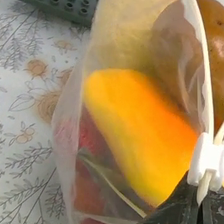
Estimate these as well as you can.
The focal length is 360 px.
> What's the camera's distance to pixel (x=2, y=25)? Don't use digits.
four hundred thirty-two millimetres
> Camera distance of the zipper at pixel (x=210, y=163)? Don't use digits.
one hundred seventeen millimetres
> what depth is pixel (x=159, y=196) at
Don't use digits.
one hundred seventy-four millimetres
> Who's closer to the camera, pixel (x=35, y=8) or pixel (x=194, y=180)?
pixel (x=194, y=180)
> What's the camera's distance to pixel (x=125, y=134)? Don't use digits.
one hundred ninety-four millimetres
